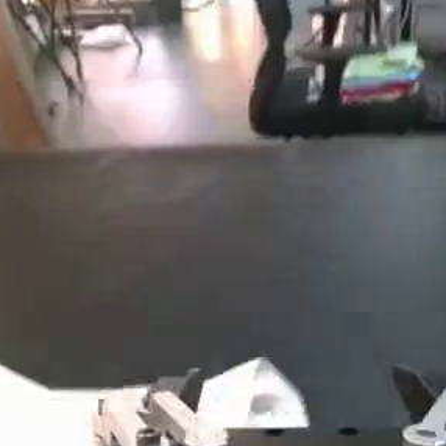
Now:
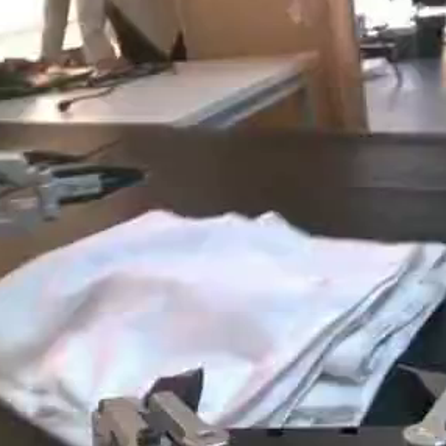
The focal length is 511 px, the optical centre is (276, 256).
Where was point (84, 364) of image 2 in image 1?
out of view
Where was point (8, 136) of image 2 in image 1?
out of view
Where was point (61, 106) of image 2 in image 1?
out of view
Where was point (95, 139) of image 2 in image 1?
out of view
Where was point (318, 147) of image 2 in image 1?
out of view
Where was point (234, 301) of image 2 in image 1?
out of view
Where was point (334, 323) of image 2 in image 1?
out of view
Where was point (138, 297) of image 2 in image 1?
out of view
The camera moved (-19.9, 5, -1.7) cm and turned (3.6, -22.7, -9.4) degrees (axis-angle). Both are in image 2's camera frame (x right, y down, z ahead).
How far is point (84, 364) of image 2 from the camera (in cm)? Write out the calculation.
Match in image 1: out of view, so can't triangulate
Depth by eye: about 28.5 cm
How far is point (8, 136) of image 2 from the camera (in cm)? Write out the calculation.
Match in image 1: out of view, so can't triangulate
Depth by eye: about 95.6 cm
